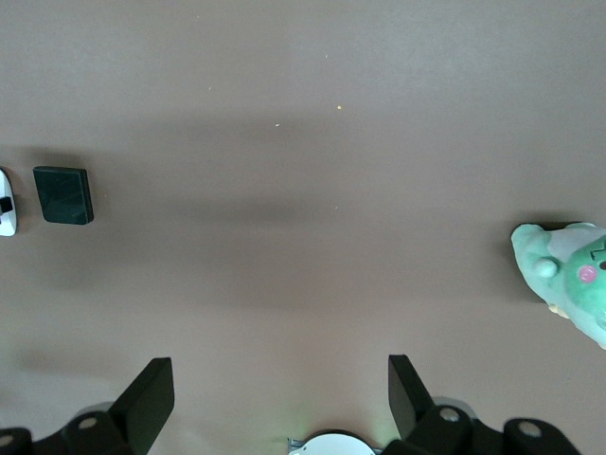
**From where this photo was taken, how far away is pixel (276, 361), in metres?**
It's roughly 0.622 metres from the lens.

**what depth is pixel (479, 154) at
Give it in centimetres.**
Somewhere near 46.5 centimetres.

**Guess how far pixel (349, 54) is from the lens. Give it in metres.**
0.440 metres, roughly.

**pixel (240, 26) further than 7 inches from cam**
Yes

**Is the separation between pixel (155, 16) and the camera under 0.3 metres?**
No

